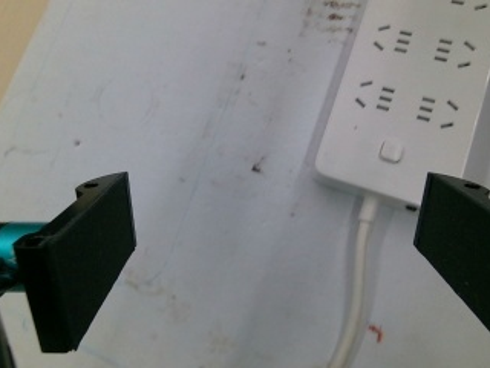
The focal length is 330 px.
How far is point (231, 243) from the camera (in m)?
0.241
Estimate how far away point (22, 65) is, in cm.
30.6
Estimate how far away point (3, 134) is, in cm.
29.5
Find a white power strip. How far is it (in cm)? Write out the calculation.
Location: (398, 134)
Endpoints: (345, 69), (480, 111)
Apparent size = sqrt((480 - 345)^2 + (111 - 69)^2) = 141 px
Physical size ≈ 8.6 cm
Depth = focal length * physical size / apparent size = 330 * 8.6 / 141 = 20.1 cm
